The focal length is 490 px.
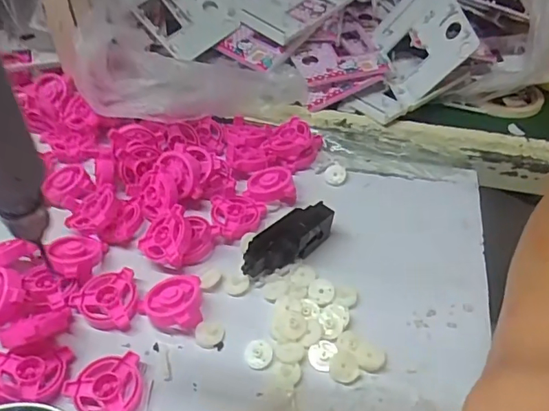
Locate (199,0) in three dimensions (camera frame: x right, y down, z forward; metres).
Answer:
(-0.101, -0.274, 0.659)

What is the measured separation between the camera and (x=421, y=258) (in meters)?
0.470

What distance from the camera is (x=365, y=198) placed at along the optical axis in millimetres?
521

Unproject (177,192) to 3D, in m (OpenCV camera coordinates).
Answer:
(-0.095, -0.013, 0.482)

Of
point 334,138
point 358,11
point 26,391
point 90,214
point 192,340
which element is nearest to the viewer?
point 26,391

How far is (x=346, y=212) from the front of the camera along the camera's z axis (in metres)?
0.507

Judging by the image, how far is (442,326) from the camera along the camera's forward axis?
41.5cm

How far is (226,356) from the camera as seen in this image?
0.395 metres

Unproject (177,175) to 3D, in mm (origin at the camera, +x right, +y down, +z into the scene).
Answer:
(-95, -29, 481)

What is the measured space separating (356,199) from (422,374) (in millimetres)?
196

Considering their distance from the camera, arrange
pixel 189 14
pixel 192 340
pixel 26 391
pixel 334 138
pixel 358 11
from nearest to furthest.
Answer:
pixel 26 391 < pixel 192 340 < pixel 334 138 < pixel 189 14 < pixel 358 11

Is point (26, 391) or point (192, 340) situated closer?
point (26, 391)

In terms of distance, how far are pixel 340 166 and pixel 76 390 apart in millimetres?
334

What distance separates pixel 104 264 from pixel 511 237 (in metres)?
0.617

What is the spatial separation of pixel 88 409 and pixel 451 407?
10.60 inches

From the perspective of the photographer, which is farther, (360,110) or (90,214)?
(360,110)

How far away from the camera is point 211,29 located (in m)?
0.655

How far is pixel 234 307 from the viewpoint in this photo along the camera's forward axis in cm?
42.5

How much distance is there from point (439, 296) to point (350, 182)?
0.158m

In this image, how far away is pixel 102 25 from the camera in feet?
1.817

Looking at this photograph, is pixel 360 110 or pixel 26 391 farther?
pixel 360 110

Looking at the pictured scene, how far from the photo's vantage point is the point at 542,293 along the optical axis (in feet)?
0.998

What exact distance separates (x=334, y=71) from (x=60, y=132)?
1.090 ft
